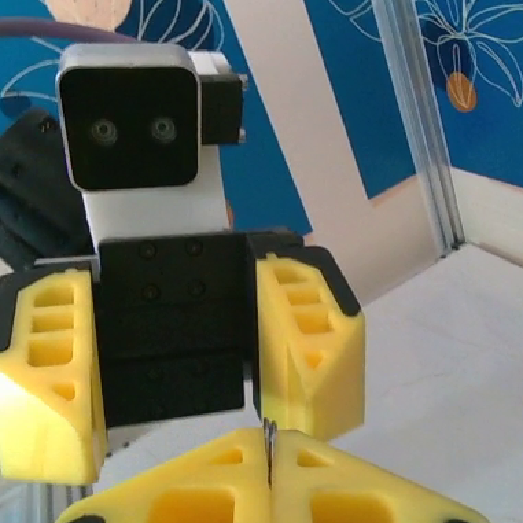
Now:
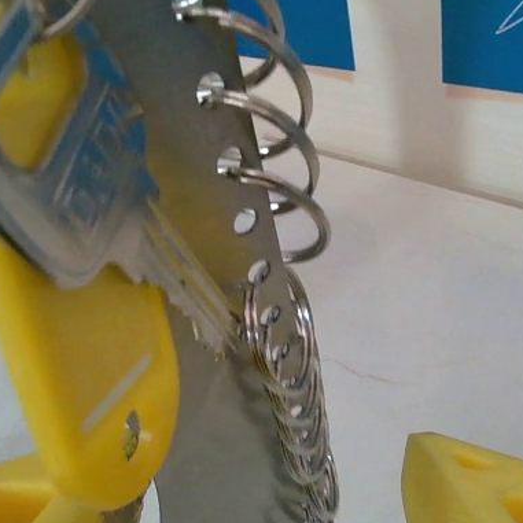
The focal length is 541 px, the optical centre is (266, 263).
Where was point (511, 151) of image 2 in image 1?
out of view
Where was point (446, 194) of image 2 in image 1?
out of view
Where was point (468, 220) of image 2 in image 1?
out of view
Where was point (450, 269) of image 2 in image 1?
out of view
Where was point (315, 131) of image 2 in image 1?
out of view
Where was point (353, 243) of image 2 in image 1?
out of view
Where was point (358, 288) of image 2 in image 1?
out of view
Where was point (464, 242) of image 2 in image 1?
out of view
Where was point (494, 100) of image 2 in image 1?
out of view
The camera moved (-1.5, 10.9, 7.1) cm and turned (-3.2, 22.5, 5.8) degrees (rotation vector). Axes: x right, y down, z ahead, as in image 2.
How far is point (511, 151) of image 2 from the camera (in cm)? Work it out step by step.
Same point in image 1: out of view, so can't triangulate
Depth ≈ 60.0 cm
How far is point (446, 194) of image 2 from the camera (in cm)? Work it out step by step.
Same point in image 1: out of view, so can't triangulate
Depth ≈ 66.3 cm
